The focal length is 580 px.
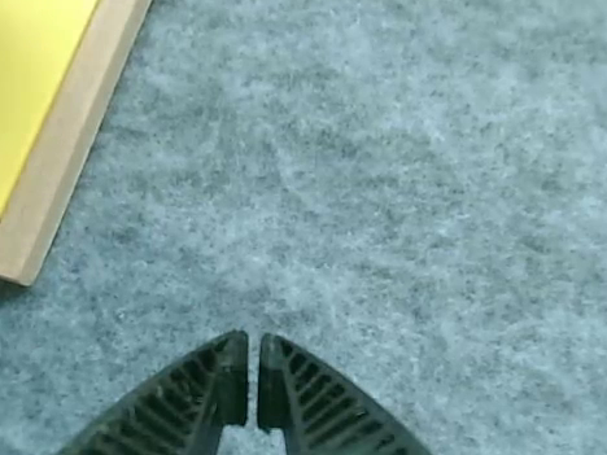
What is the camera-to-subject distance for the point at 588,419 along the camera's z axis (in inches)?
5.53

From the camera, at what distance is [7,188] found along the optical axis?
0.143 m

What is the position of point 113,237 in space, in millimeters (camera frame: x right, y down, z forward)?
(-49, 3, 150)

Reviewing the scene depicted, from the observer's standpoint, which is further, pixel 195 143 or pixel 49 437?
pixel 195 143

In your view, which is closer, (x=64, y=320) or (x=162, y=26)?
(x=64, y=320)

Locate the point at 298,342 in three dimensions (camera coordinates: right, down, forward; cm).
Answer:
(-0.1, 2.9, 14.4)

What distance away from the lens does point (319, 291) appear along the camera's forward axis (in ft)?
0.485

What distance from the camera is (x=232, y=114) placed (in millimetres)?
160

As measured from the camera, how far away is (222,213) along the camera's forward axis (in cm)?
15.3

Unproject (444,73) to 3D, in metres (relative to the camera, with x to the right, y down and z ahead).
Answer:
(0.039, -0.043, 0.165)

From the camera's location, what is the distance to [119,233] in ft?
0.493

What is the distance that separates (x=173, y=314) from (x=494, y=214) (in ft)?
0.282

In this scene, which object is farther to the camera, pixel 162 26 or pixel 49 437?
pixel 162 26

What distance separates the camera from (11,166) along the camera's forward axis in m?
0.144

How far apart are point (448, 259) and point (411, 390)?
0.034m

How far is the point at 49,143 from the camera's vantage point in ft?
0.483

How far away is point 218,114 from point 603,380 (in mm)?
118

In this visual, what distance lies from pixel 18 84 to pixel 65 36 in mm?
18

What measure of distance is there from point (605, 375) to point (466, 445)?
0.124 feet

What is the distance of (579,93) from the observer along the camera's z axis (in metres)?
0.164

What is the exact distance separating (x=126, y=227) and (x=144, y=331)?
28 mm
